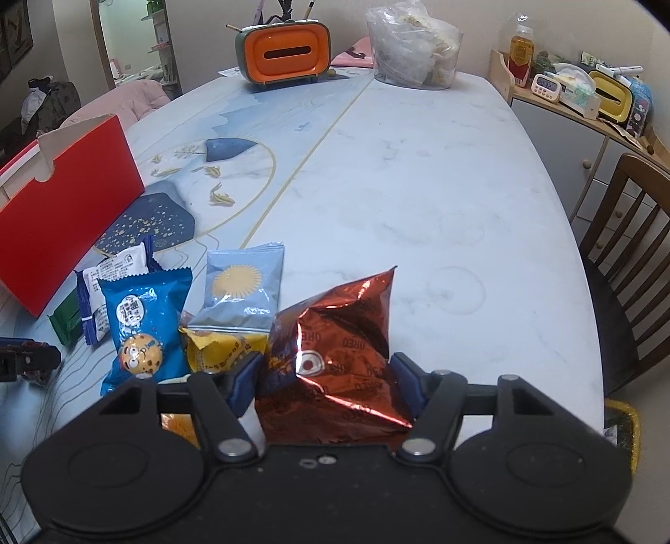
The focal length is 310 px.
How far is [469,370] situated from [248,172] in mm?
294

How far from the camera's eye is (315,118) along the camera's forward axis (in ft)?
1.391

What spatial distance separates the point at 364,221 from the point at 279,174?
11.9 centimetres

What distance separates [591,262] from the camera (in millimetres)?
638

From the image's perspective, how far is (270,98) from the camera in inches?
20.04

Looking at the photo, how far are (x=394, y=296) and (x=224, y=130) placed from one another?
37.9 cm

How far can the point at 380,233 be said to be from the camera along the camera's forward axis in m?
0.250

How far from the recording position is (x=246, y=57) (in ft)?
1.580

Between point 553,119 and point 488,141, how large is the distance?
0.383 m

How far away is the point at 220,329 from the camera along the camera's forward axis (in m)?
0.180

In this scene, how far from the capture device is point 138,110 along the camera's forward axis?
86.4 centimetres

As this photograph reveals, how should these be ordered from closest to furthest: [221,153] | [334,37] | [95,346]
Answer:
[95,346] → [221,153] → [334,37]

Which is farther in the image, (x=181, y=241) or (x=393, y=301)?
(x=181, y=241)

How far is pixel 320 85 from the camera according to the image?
0.562 meters

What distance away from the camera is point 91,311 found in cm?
18.8

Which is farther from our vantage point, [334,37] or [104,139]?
[334,37]

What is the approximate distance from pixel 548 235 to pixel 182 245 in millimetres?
343

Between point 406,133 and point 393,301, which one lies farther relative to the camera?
point 406,133

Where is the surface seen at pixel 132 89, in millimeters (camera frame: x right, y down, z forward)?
(-741, -740, 832)

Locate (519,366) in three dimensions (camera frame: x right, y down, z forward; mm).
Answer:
(123, 52, 168)

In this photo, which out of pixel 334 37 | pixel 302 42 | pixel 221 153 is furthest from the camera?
pixel 334 37

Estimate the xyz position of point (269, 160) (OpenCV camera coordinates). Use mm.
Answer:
(-69, -146, 340)

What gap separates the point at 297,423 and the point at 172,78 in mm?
3372
